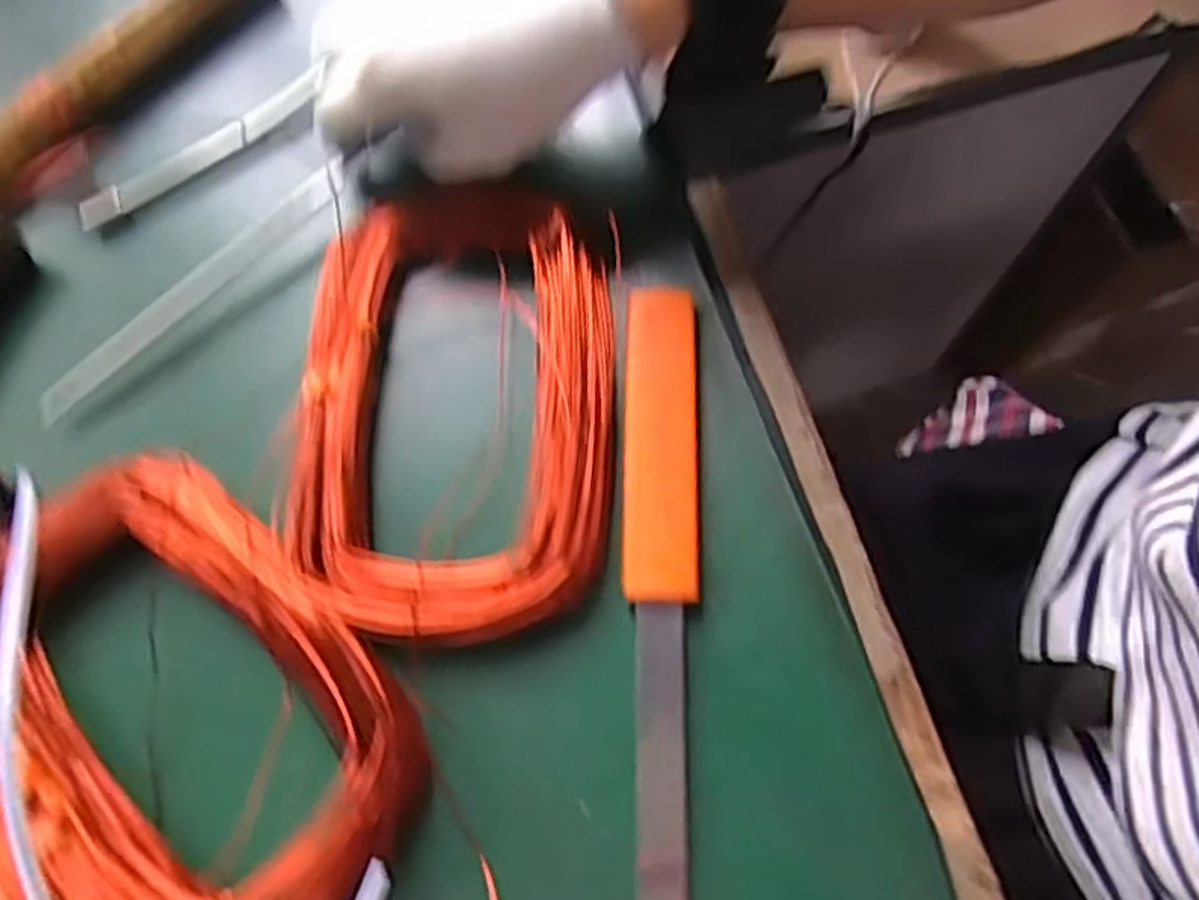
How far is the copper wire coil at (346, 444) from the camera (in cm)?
33.0
